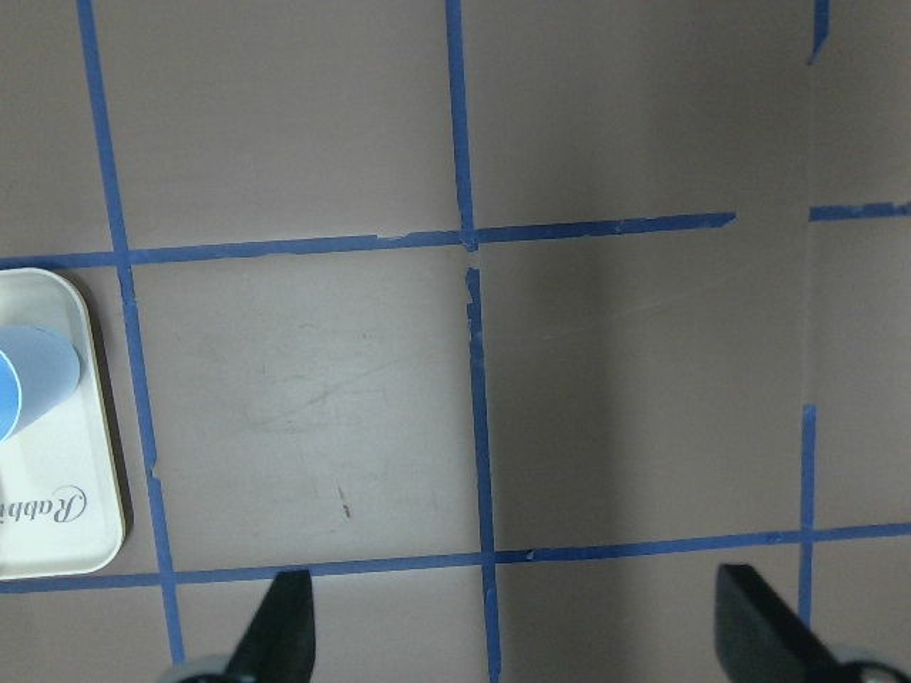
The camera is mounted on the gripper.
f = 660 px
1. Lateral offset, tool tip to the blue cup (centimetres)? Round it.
left 28cm
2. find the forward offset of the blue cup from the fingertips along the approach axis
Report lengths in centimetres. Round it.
26cm
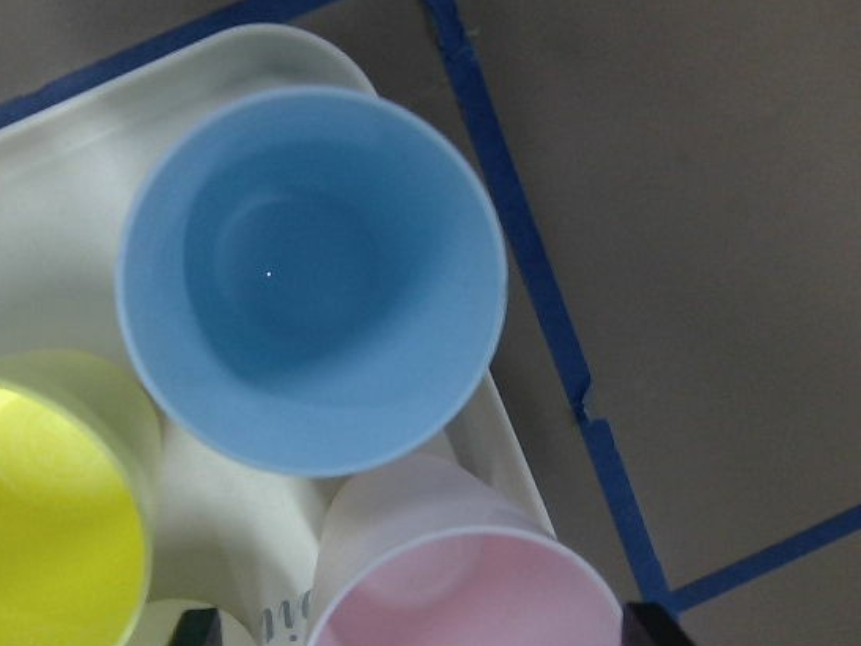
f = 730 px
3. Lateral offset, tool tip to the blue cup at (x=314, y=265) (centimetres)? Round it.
left 3cm
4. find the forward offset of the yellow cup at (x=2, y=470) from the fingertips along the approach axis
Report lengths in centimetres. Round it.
6cm
